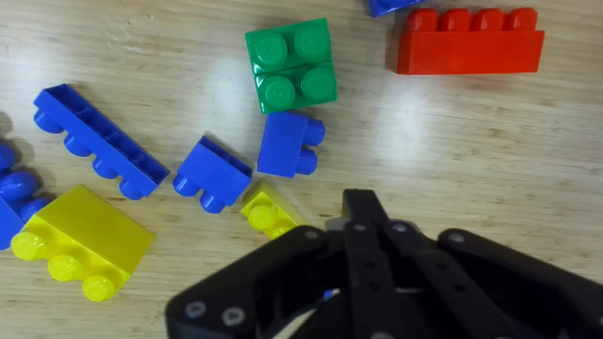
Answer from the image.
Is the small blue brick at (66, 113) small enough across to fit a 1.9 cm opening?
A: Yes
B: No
B
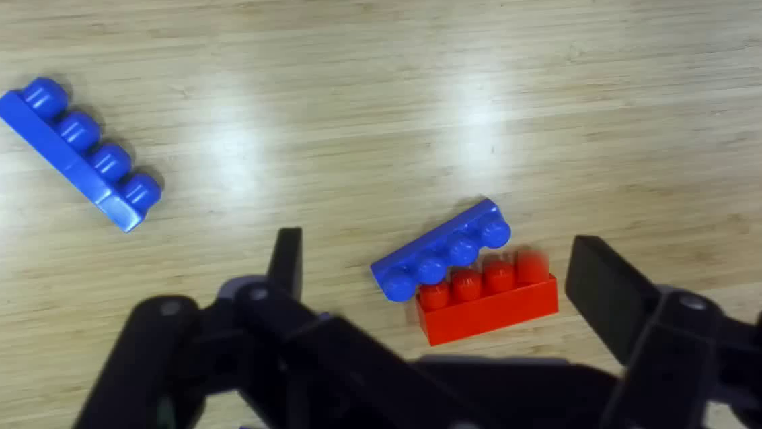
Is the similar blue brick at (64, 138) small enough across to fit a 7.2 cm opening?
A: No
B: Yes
B
